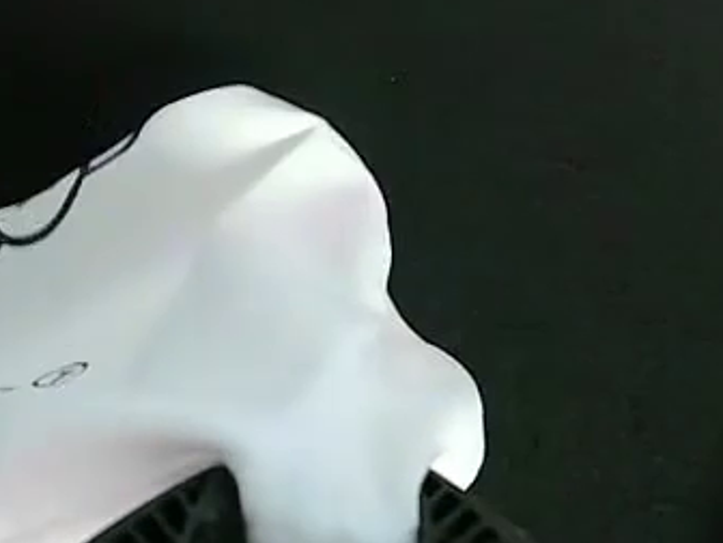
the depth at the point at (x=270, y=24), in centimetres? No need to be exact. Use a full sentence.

The distance from the camera to the point at (x=270, y=24) is 31 centimetres.

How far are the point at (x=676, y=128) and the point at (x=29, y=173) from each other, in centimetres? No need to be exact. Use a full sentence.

From the point at (x=676, y=128) to the point at (x=29, y=173) it is 20 centimetres.

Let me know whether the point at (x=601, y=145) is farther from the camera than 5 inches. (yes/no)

yes

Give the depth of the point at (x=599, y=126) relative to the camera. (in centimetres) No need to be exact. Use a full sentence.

From where the picture was taken, the point at (x=599, y=126) is about 32 centimetres away.

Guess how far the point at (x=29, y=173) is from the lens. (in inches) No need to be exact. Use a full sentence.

The point at (x=29, y=173) appears at a camera distance of 11 inches.

